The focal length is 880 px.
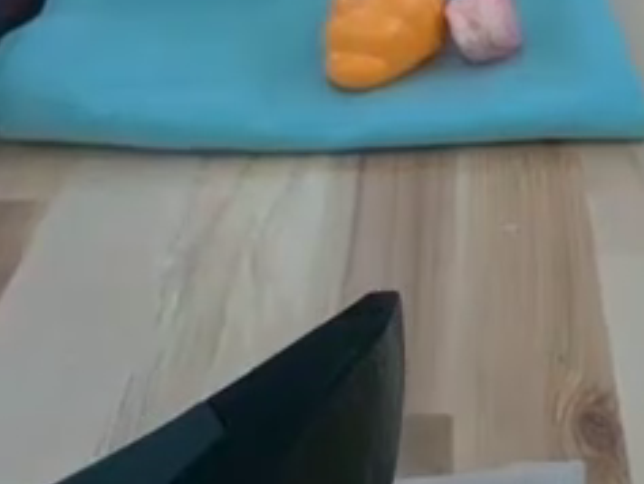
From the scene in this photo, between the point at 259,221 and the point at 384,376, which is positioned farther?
the point at 259,221

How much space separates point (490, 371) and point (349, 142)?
106mm

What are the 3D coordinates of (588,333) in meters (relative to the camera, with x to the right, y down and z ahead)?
(0.077, 0.027, 0.247)

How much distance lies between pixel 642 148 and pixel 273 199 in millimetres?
131

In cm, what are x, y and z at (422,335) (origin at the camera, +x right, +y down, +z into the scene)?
(2.9, 2.7, 25.4)

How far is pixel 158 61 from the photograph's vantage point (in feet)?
1.116

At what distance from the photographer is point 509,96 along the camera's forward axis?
1.023 ft

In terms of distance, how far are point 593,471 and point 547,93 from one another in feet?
0.480

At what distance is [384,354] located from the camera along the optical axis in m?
0.094

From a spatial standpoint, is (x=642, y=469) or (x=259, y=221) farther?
(x=259, y=221)

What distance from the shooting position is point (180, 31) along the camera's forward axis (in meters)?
0.354

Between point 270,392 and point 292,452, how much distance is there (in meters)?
0.010

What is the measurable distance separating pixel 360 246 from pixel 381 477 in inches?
7.38

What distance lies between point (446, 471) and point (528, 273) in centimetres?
7.2

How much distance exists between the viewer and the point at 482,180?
298mm

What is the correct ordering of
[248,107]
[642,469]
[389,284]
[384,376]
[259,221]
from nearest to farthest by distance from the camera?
1. [384,376]
2. [642,469]
3. [389,284]
4. [259,221]
5. [248,107]

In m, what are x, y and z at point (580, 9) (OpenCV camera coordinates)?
(0.104, -0.094, 0.341)

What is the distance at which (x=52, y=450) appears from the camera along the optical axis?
0.794ft

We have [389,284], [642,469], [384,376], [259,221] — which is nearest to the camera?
[384,376]

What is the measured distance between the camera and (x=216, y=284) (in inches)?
10.89

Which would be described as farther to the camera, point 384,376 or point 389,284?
point 389,284

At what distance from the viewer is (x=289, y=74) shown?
0.337 m

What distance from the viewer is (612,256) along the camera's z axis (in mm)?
267
